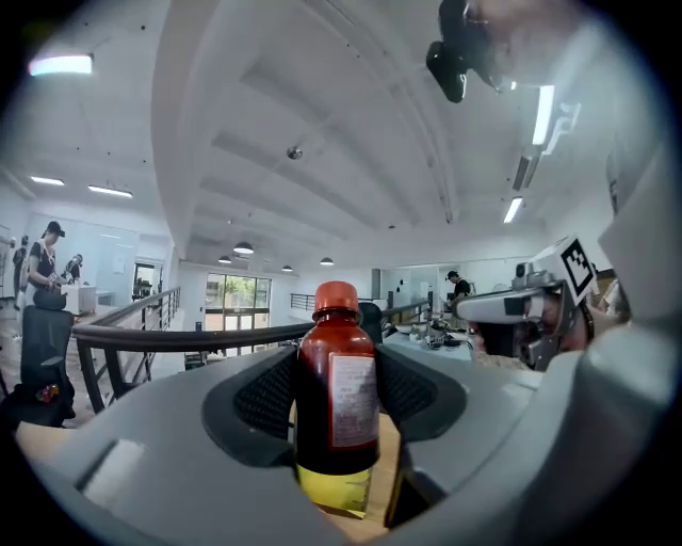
Quick one: depth of the point at (475, 256)?
4.1 metres.
I wonder if the point at (447, 335) is further away from the camera than the point at (242, 133).
No.
What is the depth value of the point at (466, 246)?
4.3 metres.
